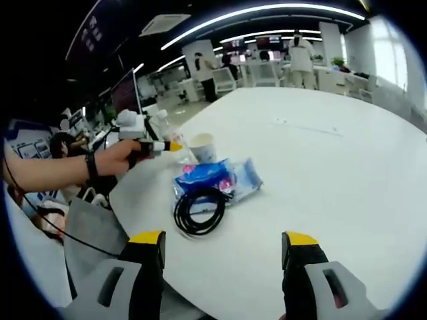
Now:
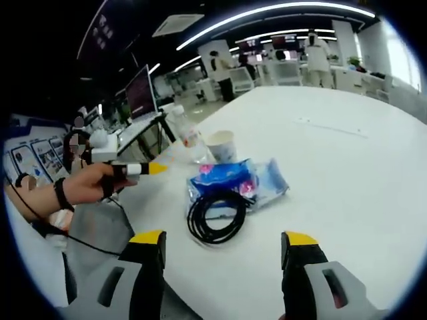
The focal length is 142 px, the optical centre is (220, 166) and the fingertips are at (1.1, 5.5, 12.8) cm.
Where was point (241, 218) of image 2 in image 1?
[221, 212]
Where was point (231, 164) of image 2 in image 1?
[211, 164]
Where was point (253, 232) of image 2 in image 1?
[232, 224]
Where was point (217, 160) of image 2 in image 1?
[199, 160]
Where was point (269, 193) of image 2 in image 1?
[246, 188]
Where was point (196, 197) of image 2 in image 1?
[181, 194]
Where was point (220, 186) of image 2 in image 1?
[202, 184]
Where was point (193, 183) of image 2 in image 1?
[177, 181]
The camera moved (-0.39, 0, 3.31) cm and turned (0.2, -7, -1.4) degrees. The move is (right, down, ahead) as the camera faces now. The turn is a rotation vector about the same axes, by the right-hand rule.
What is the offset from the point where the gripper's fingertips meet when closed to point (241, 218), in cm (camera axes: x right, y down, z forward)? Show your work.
In image 1: (221, 212)
Lens distortion: small
Without the rotation = (221, 212) rotated by (-0.2, 7, 1.4) degrees = (237, 213)
Shift in y = 213 - 218 = -5 px, too small to triangulate
Estimated depth ≈ 21.7 cm
Right of the camera ≈ 3.5 cm
Down from the camera ≈ 8.5 cm
Offset = (right, down, depth) - fingertips = (3.5, 8.5, 21.7) - (1.1, 5.5, 12.8) = (2.4, 3.0, 8.9) cm
If I closed now, would that point be between the fingertips? no
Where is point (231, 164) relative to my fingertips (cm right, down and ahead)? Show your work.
In image 1: (211, 164)
Lens distortion: small
Without the rotation = (211, 164) rotated by (-0.2, 7, 1.4) degrees = (228, 164)
Shift in x = 228 - 231 = -3 px, too small to triangulate
Estimated depth ≈ 33.8 cm
Right of the camera = (x - centre x) × depth / focal length = (231 - 220) × 33.8 / 142 = 2.6 cm
Down from the camera = (y - centre y) × depth / focal length = (164 - 166) × 33.8 / 142 = -0.5 cm
Offset = (right, down, depth) - fingertips = (2.6, -0.5, 33.8) - (1.1, 5.5, 12.8) = (1.5, -6.0, 21.0) cm
If I closed now, would that point be between the fingertips? no
